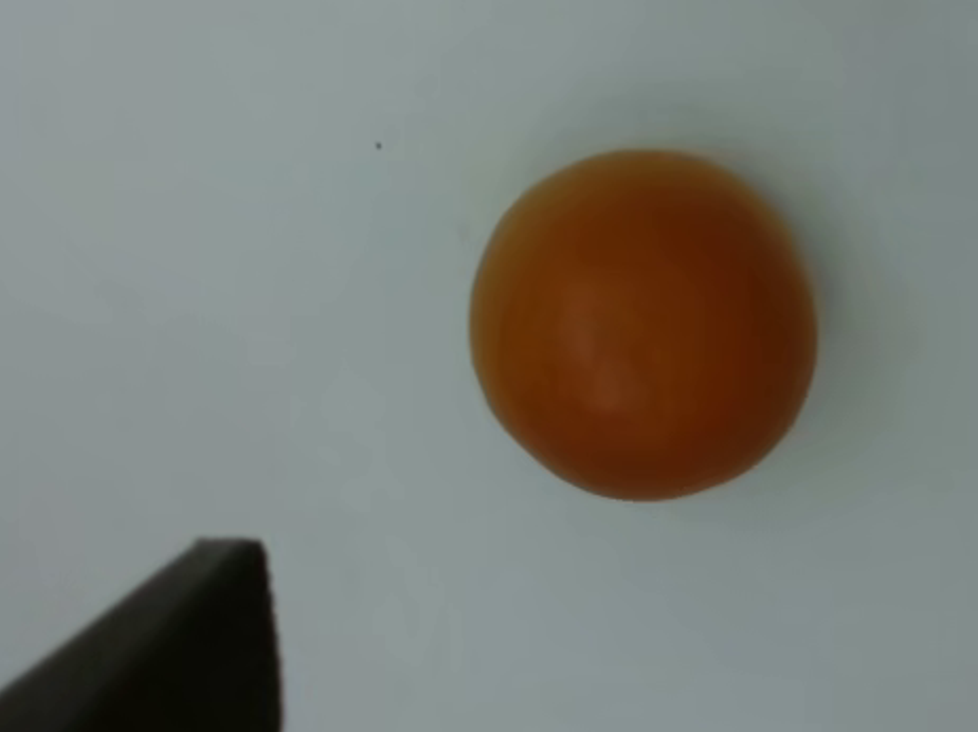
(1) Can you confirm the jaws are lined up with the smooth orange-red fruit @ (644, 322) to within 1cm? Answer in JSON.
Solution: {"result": false}
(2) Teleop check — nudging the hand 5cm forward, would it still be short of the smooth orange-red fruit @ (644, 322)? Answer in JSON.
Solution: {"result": true}
